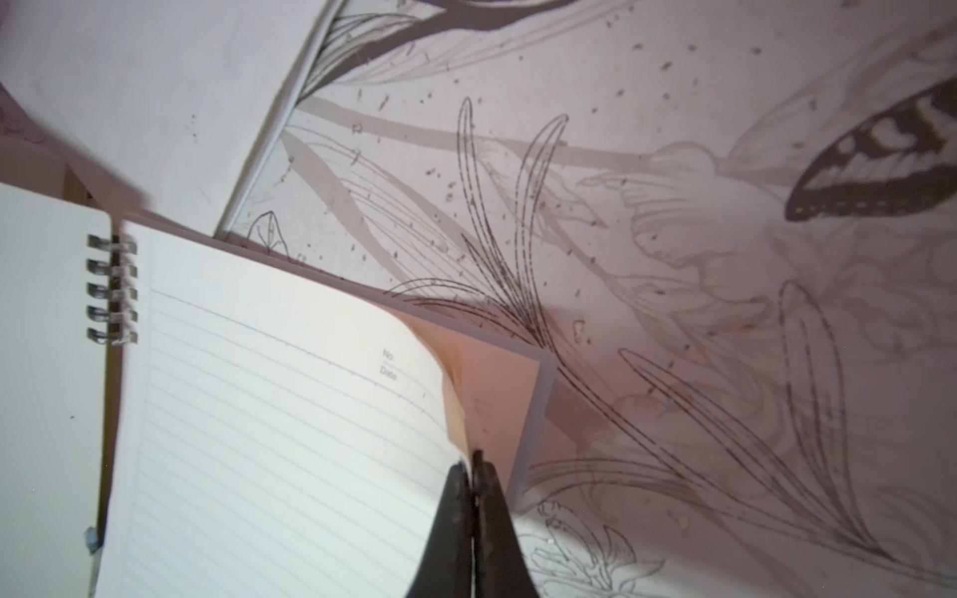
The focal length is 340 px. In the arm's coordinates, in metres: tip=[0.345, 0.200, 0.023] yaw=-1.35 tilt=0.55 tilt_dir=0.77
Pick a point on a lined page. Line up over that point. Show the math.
Lined page: pixel (287, 453)
Spot straight below the gripper: (485, 461)
Error right in the picture ≈ -0.077 m
Error up in the picture ≈ -0.006 m (measured parallel to the ground, though from here the point appears above the landing spot)
Picture right, in the arm's axes = (cos(yaw), sin(yaw)) = (cos(-1.35), sin(-1.35)) = (0.219, -0.976)
Picture up, in the arm's axes = (-sin(yaw), cos(yaw)) = (0.976, 0.219)
Move = error right · picture right + error up · picture up = -0.077 · (0.219, -0.976) + (-0.006) · (0.976, 0.219) = (-0.023, 0.074) m
Goal = tip + move = (0.345, 0.200) + (-0.023, 0.074) = (0.322, 0.274) m
Distance to move = √((-0.023)² + 0.074²) = 0.077 m
Lined up before moving (within 0.02 m)? 0.077 ≥ 0.02, so no
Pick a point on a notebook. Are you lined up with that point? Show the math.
Notebook: pixel (307, 397)
Spot straight below the gripper: (485, 461)
Error right in the picture ≈ -0.067 m
Error up in the picture ≈ 0.015 m
Picture right, in the arm's axes = (cos(yaw), sin(yaw)) = (cos(-1.35), sin(-1.35)) = (0.219, -0.976)
Picture up, in the arm's axes = (-sin(yaw), cos(yaw)) = (0.976, 0.219)
Move = error right · picture right + error up · picture up = -0.067 · (0.219, -0.976) + 0.015 · (0.976, 0.219) = (0.000, 0.069) m
Goal = tip + move = (0.345, 0.200) + (0.000, 0.069) = (0.345, 0.269) m
Distance to move = √(0.000² + 0.069²) = 0.069 m
Lined up (within 0.02 m)? 0.069 ≥ 0.02, so no
